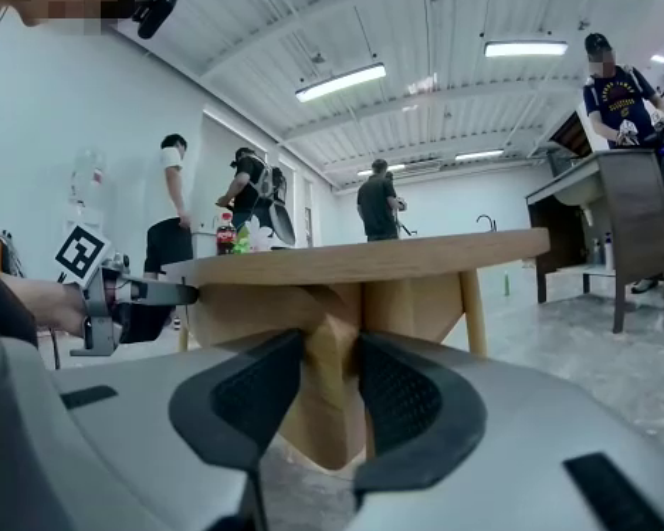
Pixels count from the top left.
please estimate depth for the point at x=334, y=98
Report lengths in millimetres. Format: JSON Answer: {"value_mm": 2724}
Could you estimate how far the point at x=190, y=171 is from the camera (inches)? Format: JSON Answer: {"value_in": 82.3}
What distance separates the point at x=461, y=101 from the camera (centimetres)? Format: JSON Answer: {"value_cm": 269.2}
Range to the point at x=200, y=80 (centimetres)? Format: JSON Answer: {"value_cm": 179.1}
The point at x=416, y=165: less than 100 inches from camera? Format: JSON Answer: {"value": false}
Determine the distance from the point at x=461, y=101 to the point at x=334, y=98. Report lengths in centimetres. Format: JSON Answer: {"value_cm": 227.6}
